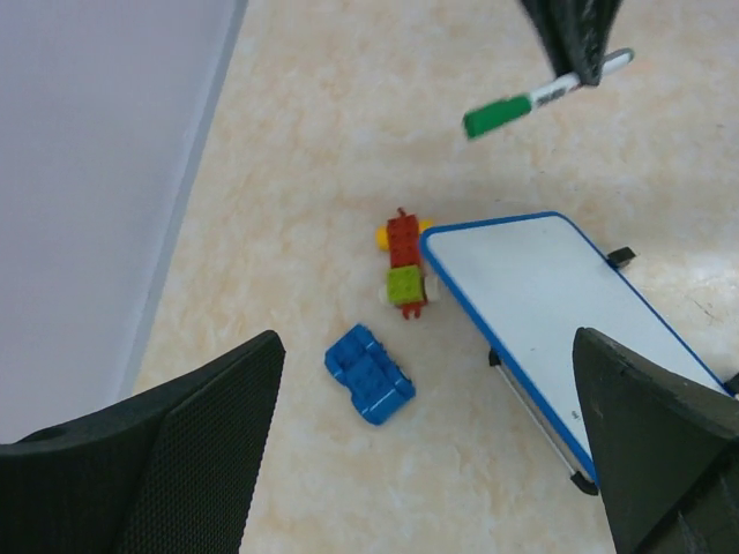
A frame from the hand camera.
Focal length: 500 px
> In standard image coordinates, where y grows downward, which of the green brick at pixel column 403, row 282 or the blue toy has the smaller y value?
The green brick.
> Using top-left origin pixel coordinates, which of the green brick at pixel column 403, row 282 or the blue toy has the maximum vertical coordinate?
The blue toy.
